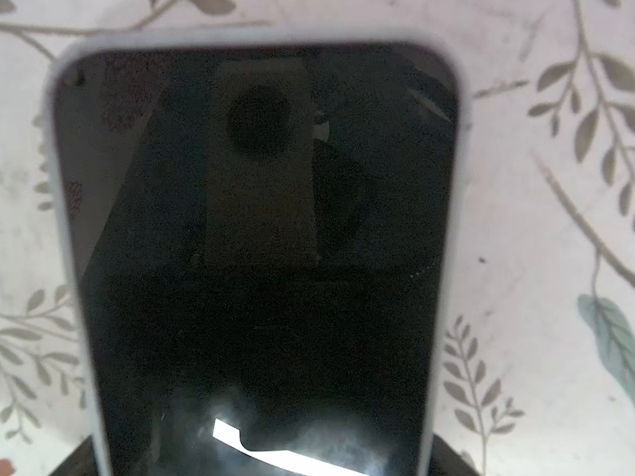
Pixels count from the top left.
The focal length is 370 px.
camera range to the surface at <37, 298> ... 7.5 centimeters
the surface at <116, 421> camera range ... 7.2 centimeters
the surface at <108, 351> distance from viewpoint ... 6.9 centimeters
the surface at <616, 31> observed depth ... 7.3 centimeters
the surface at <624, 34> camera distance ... 7.3 centimeters
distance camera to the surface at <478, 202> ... 7.9 centimeters
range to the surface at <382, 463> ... 8.3 centimeters
